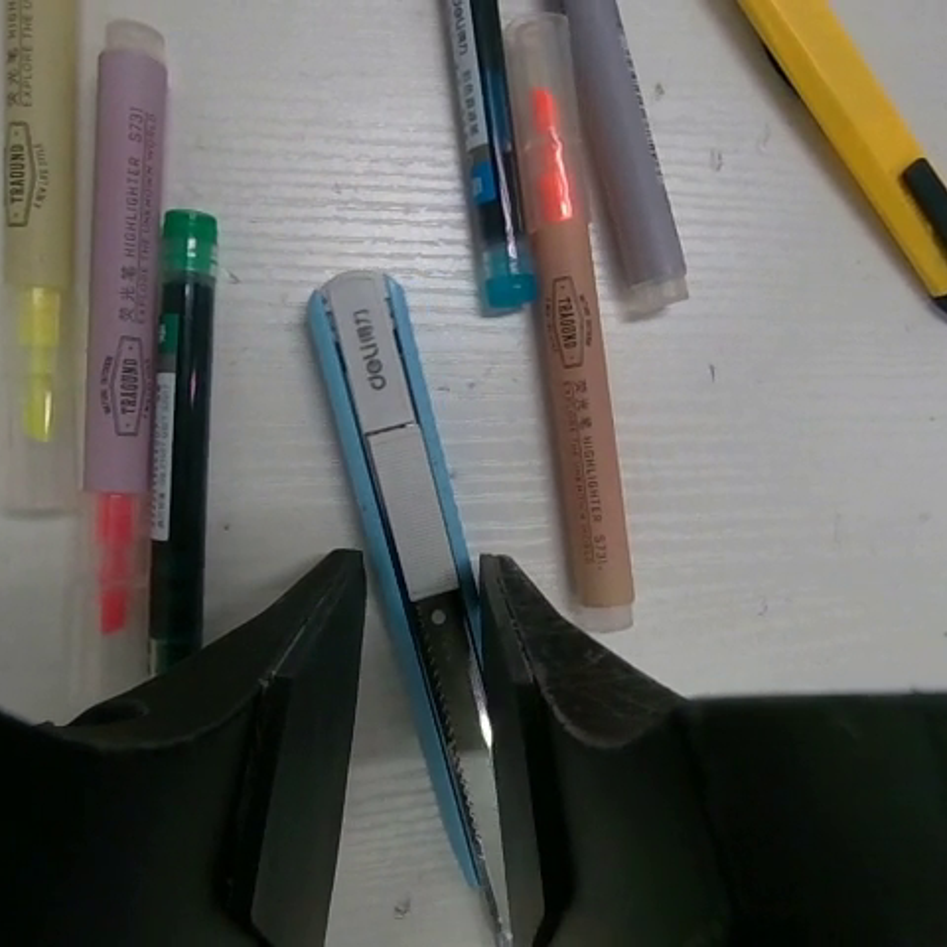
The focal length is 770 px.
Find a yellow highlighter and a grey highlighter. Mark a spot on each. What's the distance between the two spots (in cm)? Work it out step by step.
Yellow highlighter: at (38, 237), depth: about 13.2 cm
Grey highlighter: at (630, 158), depth: about 14.6 cm
Difference across the image: about 10.7 cm
Depth difference = 14.6 - 13.2 = 1.4 cm
Straight-line distance = sqrt(difference across the image^2 + depth difference^2) = sqrt(10.7^2 + 1.4^2) = 10.8 cm
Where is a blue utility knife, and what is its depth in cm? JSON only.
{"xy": [393, 435], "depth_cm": 14.3}
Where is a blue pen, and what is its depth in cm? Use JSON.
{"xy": [488, 158], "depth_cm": 14.3}
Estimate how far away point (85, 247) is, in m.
0.136
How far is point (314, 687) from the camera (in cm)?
9.6
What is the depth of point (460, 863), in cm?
15.6
